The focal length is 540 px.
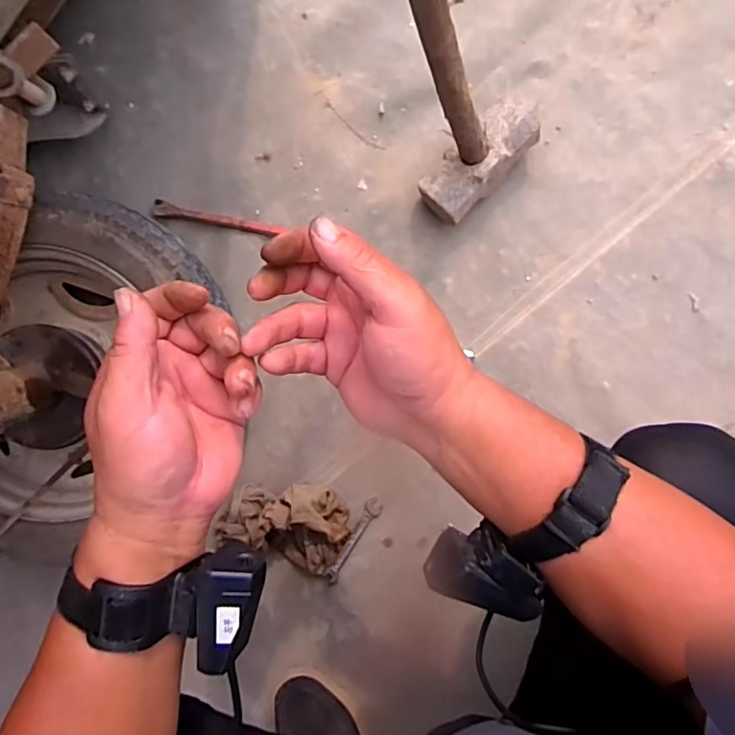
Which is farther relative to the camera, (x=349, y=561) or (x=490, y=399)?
(x=349, y=561)

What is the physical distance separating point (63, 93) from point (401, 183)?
41.7 cm

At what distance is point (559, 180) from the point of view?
677 millimetres

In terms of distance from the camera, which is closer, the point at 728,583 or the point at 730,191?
the point at 728,583

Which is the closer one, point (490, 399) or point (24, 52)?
point (490, 399)

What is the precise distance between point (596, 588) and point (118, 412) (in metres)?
0.260

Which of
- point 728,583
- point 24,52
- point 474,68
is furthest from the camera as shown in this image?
point 474,68

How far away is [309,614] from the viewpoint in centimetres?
69.6

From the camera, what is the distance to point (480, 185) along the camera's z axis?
0.639m

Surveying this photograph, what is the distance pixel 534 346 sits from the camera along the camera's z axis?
0.683 metres

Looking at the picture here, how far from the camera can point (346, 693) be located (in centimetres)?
68.0

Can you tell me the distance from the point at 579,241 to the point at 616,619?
1.704 ft

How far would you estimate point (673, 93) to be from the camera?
0.679 metres

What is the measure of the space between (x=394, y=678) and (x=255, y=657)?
179mm

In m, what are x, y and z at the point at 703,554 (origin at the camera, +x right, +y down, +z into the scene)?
(0.168, 0.094, 0.270)

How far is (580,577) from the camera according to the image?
287mm

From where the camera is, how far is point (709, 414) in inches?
26.34

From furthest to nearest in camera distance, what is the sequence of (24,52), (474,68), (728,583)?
(474,68) > (24,52) > (728,583)

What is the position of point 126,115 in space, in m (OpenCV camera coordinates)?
(-0.317, -0.332, 0.711)

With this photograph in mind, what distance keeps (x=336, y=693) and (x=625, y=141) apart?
790 millimetres

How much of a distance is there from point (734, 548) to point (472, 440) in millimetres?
141

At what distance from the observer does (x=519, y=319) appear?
2.246 ft

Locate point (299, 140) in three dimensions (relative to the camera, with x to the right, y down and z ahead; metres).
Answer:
(-0.088, -0.295, 0.701)
